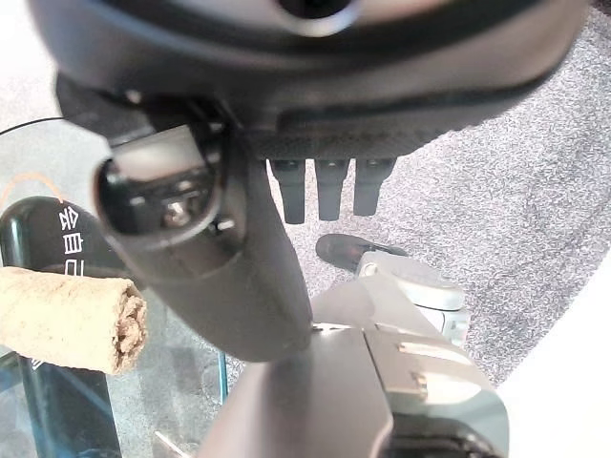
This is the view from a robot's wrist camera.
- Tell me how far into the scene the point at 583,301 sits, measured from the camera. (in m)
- 0.540 m
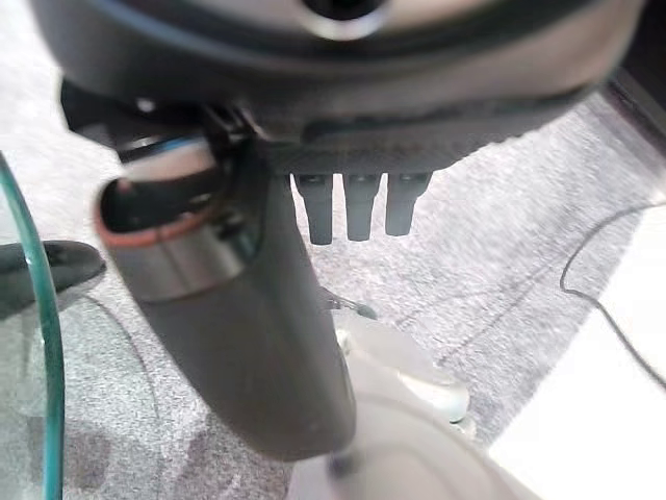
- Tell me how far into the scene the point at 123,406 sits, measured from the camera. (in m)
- 0.509 m
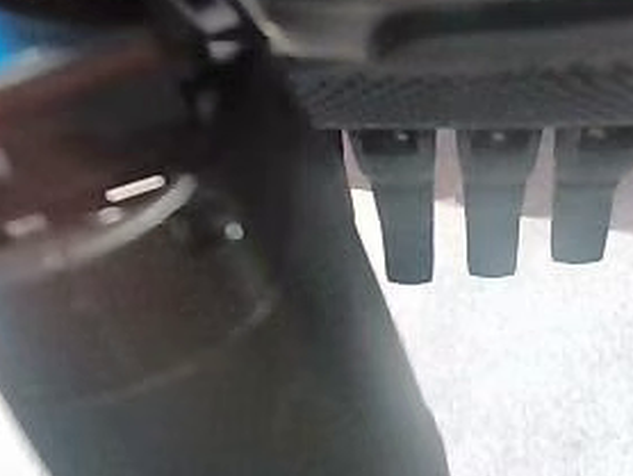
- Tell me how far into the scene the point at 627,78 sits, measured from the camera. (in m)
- 0.066 m
